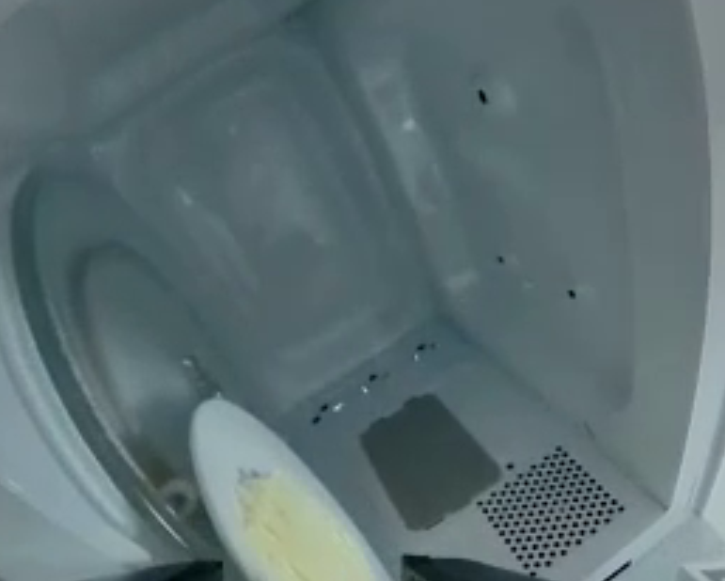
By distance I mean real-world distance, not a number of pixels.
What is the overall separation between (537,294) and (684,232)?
0.140 meters

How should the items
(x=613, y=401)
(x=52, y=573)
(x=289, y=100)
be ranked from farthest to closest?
1. (x=289, y=100)
2. (x=613, y=401)
3. (x=52, y=573)

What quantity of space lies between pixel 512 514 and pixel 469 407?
0.301 feet

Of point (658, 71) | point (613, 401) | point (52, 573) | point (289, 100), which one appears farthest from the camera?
point (289, 100)

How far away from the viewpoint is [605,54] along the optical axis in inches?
4.49

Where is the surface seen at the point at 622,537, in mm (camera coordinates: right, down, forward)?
(139, 124, 185)

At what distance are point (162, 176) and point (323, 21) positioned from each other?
0.150 meters

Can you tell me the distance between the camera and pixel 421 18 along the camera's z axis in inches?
7.72

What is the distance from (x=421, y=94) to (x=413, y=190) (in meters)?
0.083

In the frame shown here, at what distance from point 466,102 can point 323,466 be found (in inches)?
10.23

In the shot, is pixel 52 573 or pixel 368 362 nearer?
pixel 52 573

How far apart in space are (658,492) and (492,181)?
0.189 meters

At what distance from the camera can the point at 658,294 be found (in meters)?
0.139

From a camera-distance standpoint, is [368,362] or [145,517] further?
[368,362]

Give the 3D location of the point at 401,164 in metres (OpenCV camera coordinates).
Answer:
(0.028, -0.090, 0.305)

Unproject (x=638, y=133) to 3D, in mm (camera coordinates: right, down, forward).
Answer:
(82, -48, 115)

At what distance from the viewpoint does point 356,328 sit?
14.48 inches

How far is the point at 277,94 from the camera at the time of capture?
0.968ft

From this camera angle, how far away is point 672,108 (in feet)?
0.327

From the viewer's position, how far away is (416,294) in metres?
0.374

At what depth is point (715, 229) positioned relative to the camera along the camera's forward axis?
0.109m

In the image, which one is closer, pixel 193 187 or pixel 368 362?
pixel 193 187

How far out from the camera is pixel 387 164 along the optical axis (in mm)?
314
